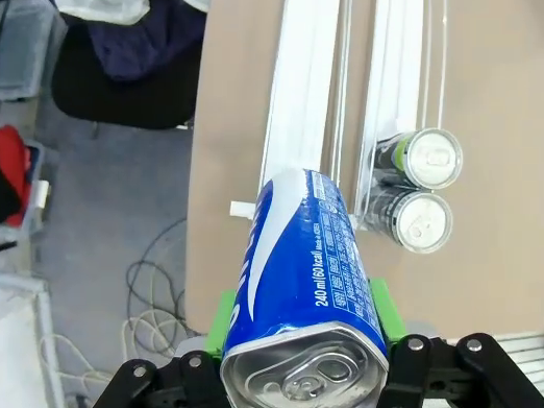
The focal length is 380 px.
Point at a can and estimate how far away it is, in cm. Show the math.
Position in the image: (424, 159)
Edges: (418, 130), (418, 186)
Size in pixels = 186 - 130 = 56 px
Real size ≈ 4.9 cm
Depth = focal length × real size / size in pixels = 380 × 4.9 / 56 = 33.3 cm
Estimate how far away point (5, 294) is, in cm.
128.1
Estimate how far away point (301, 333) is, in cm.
9.8
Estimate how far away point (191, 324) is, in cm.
46.7
